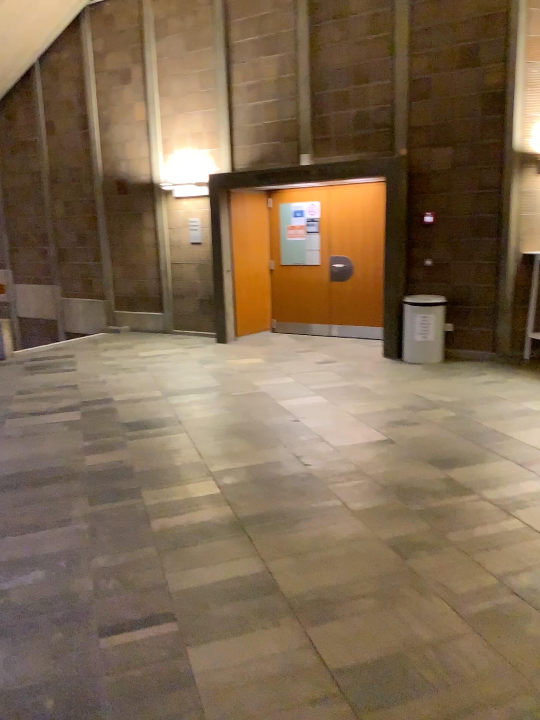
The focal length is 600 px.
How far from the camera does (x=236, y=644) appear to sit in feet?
7.28

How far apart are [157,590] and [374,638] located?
36.7 inches

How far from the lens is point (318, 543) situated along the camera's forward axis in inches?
115

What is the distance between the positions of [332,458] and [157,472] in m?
1.14

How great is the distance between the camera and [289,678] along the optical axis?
80.8 inches

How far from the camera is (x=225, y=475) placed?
3.74 meters

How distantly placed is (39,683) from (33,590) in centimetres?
59

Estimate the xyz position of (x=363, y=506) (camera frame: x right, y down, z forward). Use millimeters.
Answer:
(516, 847, 3283)

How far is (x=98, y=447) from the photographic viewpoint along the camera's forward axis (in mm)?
4266

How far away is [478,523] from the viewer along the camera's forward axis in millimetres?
3051

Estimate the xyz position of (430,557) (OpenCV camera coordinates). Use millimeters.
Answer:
(745, 945, 2758)

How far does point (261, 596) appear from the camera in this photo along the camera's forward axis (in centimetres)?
250

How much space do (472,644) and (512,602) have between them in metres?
0.35

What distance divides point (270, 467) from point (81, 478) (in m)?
1.19

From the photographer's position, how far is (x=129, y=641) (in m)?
2.25

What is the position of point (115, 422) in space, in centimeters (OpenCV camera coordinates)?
(-123, 56, 480)

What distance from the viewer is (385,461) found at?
3.90 metres
